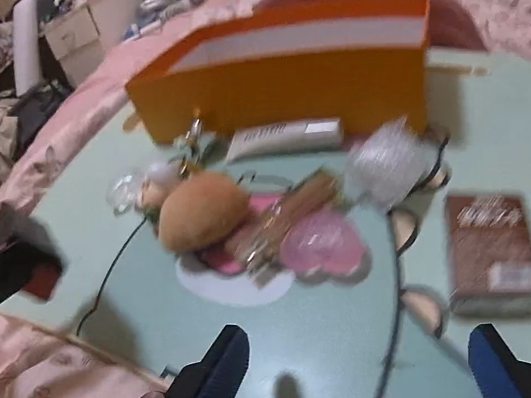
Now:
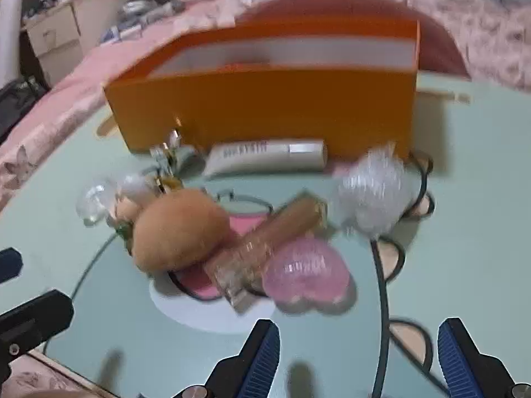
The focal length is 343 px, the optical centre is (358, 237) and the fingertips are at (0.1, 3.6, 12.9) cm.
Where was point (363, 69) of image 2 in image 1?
[370, 48]
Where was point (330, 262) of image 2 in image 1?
[346, 234]
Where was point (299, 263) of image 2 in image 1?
[317, 236]
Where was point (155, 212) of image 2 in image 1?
[179, 196]
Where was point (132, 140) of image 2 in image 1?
[155, 132]
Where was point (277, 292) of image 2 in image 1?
[296, 264]
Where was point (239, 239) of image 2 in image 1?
[259, 216]
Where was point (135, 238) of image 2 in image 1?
[161, 222]
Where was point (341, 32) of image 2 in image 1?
[353, 14]
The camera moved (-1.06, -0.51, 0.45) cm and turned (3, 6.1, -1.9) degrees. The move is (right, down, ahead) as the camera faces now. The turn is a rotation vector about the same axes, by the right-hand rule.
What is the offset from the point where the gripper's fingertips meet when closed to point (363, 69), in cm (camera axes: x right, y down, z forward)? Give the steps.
Match in image 1: (370, 48)
Lens distortion: too large to triangulate
Estimated depth ≈ 17.2 cm
Right of the camera ≈ 0.3 cm
Down from the camera ≈ -9.3 cm
From the fingertips = (right, down, depth) − fingertips = (0.3, -9.3, 17.2) − (0.1, 3.6, 12.9) = (0.2, -12.9, 4.3) cm
If I closed now, would that point be between the fingertips? no
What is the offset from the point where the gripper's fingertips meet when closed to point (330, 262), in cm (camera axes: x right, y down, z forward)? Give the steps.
Match in image 1: (346, 234)
Lens distortion: small
With the camera's turn undone = (346, 234) rotated by (-3, -6.1, 1.9) degrees = (309, 251)
Shift in x = 309 − 330 = -21 px
Pixels from centre = 309 − 358 = -49 px
Depth = (focal length × move right − pixels from centre × move ahead) / shift = (343 × (-1.06) − (-49) × 0.45) / (-21) = (-363.58 − (-22.05)) / (-21) = -341.53 / (-21) = 16.3 cm
Right of the camera = (x − centre x) × depth / focal length = (330 − 358) × 16.3 / 343 = -1.3 cm
Down from the camera = (y − centre y) × depth / focal length = (262 − 237) × 16.3 / 343 = 1.2 cm
From the fingertips = (right, down, depth) − fingertips = (-1.3, 1.2, 16.3) − (0.1, 3.6, 12.9) = (-1.4, -2.4, 3.4) cm
If I closed now, would that point be between the fingertips? no
